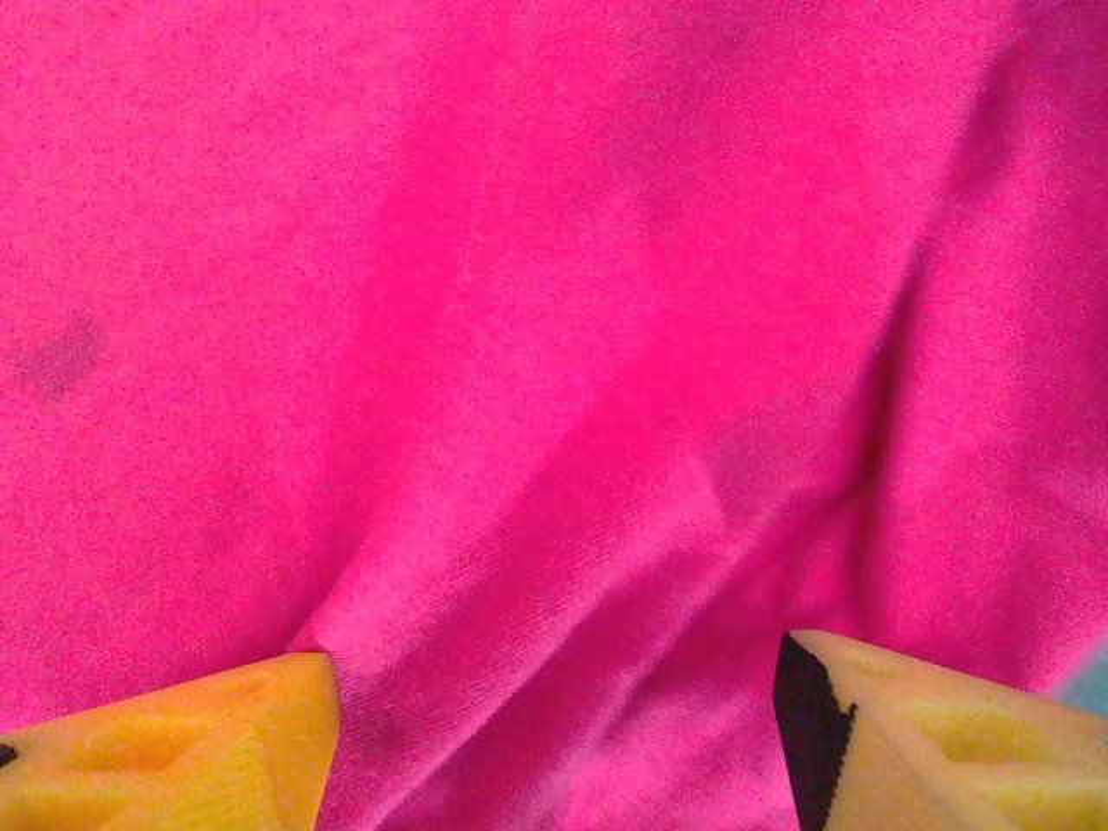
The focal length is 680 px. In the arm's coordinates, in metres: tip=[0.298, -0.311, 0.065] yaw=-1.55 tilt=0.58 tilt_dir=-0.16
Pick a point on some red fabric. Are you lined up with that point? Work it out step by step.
Red fabric: at (521, 359)
Going straight down, the gripper lands at: (548, 656)
Offset right in the image ≈ -0.004 m
Offset up in the image ≈ 0.044 m
Image right, in the arm's axes = (cos(yaw), sin(yaw)) = (cos(-1.55), sin(-1.55)) = (0.021, -1.000)
Image up, in the arm's axes = (-sin(yaw), cos(yaw)) = (1.000, 0.021)
Move = offset right × image right + offset up × image up = -0.004 × (0.021, -1.000) + 0.044 × (1.000, 0.021) = (0.044, 0.005) m
New position = tip + move = (0.298, -0.311) + (0.044, 0.005) = (0.342, -0.306) m
Length of the move = √(0.044² + 0.005²) = 0.044 m
Lined up (within 0.02 m)? 0.044 ≥ 0.02, so no
